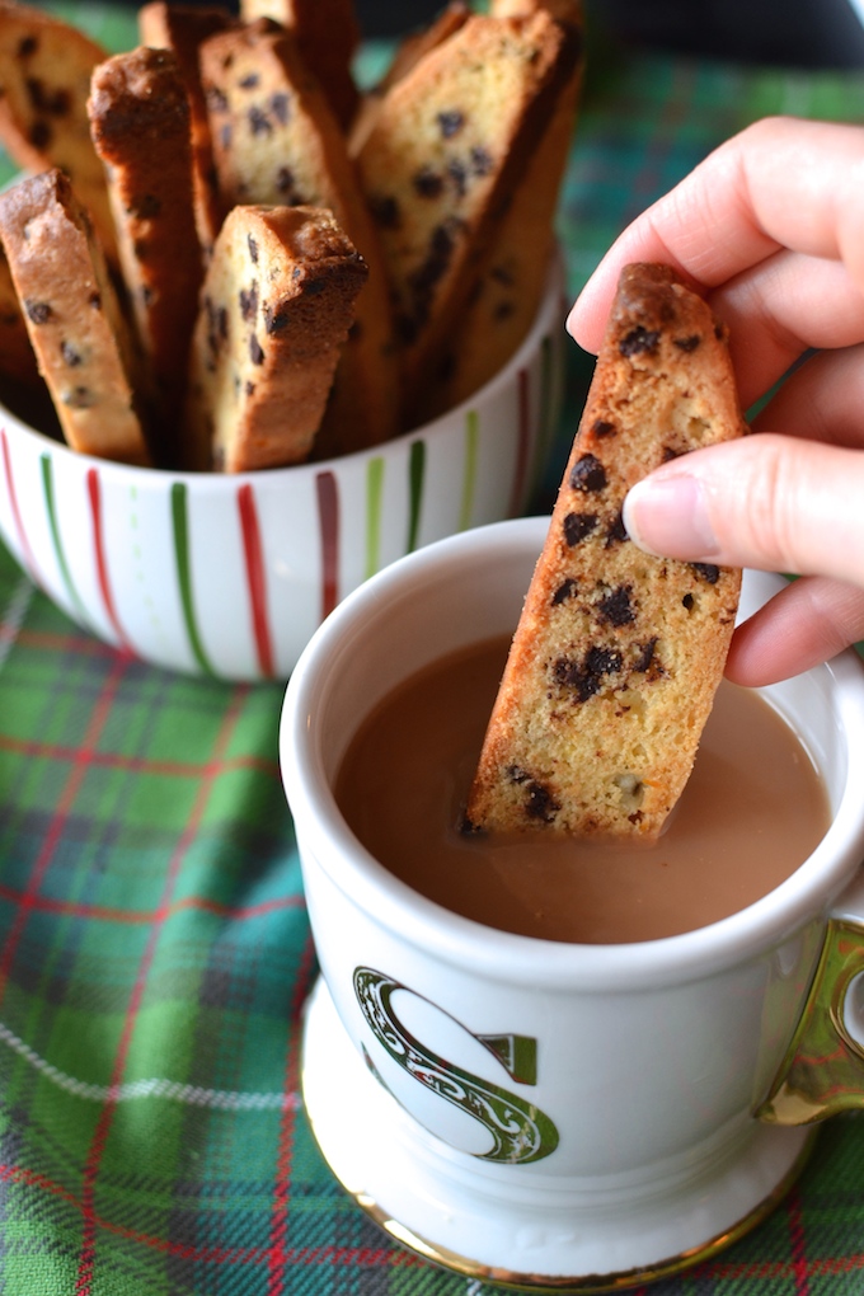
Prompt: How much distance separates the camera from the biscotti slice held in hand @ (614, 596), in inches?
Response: Around 12.3 inches.

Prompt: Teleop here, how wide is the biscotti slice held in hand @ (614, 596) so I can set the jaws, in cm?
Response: Around 3.2 centimeters.

